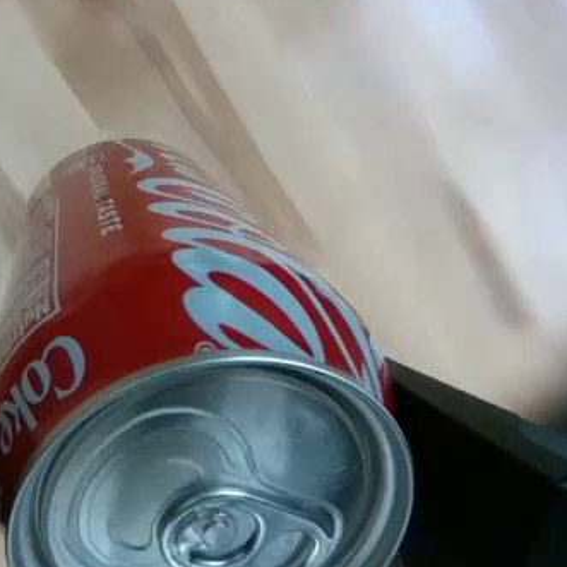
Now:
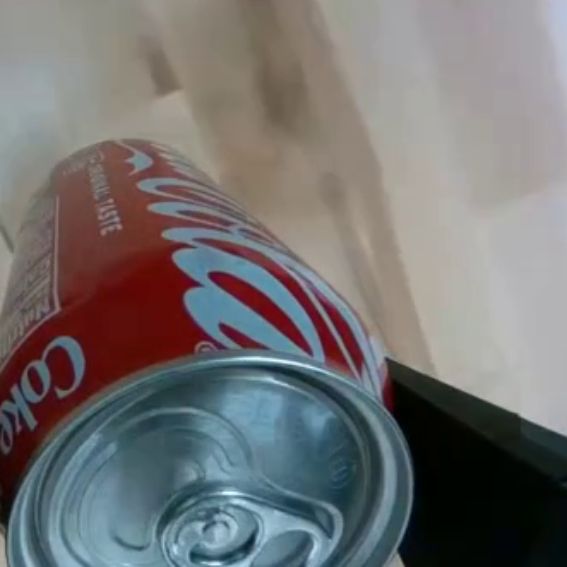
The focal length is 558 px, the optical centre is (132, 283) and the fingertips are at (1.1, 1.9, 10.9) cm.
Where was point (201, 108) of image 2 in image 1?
[26, 1]
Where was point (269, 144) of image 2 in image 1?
[88, 16]
